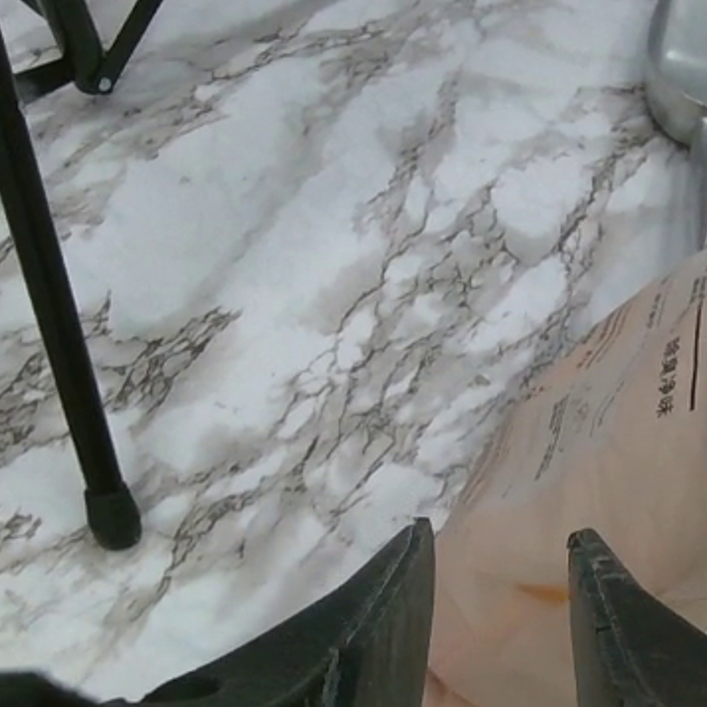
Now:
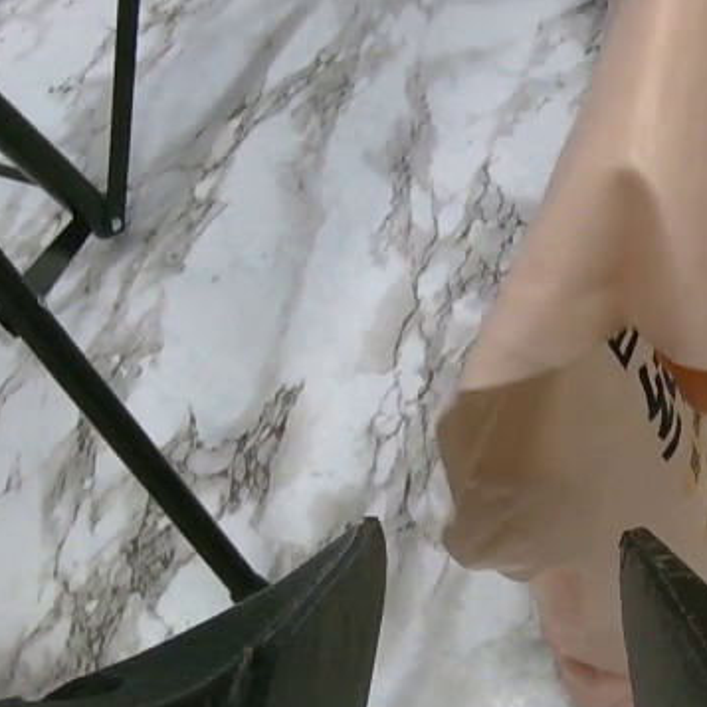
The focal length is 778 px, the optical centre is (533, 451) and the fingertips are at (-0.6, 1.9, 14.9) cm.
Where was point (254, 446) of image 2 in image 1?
[164, 355]
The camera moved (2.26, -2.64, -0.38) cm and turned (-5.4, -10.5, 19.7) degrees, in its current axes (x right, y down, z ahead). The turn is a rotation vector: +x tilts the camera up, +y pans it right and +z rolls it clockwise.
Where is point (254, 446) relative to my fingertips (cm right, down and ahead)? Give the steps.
Same point in image 1: (164, 355)
Lens distortion: small
Without the rotation = (164, 355) rotated by (5.4, 10.5, -19.7) degrees = (300, 390)
Disparity in y = 390 - 446 = -56 px
Pixels from centre = 390 - 451 = -61 px
Depth = (focal length * move down - pixels from centre * move ahead) / disparity = (778 * (-2.64) - (-61) * (-0.38)) / (-56) = (-2053.92 - 23.18) / (-56) = -2077.1 / (-56) = 37.1 cm
Right of the camera = (x - centre x) * depth / focal length = (254 - 533) * 37.1 / 778 = -13.3 cm
Down from the camera = (y - centre y) * depth / focal length = (446 - 451) * 37.1 / 778 = -0.2 cm
From the fingertips = (right, down, depth) - fingertips = (-13.3, -0.2, 37.1) - (-0.6, 1.9, 14.9) = (-12.7, -2.1, 22.2) cm
Would closing now pinch that exact spot? no
